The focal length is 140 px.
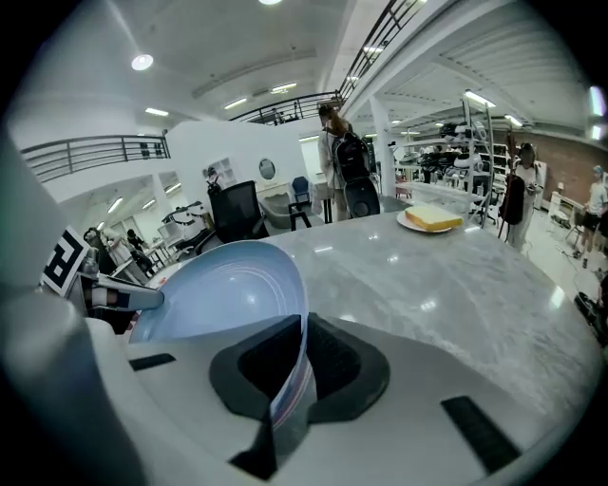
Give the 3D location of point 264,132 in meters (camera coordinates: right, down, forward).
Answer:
(-1.058, -2.920, 3.086)

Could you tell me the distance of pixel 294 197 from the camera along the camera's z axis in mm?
3662

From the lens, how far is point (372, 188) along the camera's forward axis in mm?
1191

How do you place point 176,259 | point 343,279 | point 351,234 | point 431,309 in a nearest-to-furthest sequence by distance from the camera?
point 431,309 → point 343,279 → point 351,234 → point 176,259

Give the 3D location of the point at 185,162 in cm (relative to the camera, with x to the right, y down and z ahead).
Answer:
(-331.5, -228.0, 296.5)

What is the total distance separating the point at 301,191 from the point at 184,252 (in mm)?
3231

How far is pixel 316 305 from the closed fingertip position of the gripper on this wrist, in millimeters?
106

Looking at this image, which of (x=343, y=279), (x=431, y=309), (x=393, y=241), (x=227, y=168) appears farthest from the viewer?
(x=227, y=168)

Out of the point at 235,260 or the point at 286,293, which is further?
the point at 235,260

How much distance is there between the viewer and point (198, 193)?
130.75 inches

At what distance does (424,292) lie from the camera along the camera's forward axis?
165 millimetres

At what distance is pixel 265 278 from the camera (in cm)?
17.0

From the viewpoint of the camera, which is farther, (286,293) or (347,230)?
(347,230)

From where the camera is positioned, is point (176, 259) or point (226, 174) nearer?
point (176, 259)

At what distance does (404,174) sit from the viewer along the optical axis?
363.9 centimetres

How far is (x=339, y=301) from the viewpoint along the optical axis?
199 millimetres

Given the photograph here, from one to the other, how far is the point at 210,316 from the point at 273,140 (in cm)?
420.5

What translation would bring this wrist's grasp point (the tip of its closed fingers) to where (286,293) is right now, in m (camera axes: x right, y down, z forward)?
(-0.013, -0.001, 0.040)

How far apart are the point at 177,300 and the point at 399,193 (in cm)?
393.0

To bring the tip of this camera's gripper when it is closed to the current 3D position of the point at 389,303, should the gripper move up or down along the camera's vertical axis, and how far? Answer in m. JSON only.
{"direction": "down", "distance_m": 0.027}

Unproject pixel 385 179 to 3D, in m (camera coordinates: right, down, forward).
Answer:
(1.771, -1.446, 2.789)

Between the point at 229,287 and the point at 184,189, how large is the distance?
189.60 inches

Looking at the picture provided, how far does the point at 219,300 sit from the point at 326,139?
4.681 ft

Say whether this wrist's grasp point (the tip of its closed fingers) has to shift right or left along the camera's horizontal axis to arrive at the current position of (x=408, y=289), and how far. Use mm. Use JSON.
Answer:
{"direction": "right", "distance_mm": 158}

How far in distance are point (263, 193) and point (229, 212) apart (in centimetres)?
254.4

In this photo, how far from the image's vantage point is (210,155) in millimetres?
3010

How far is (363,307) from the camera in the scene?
180 mm
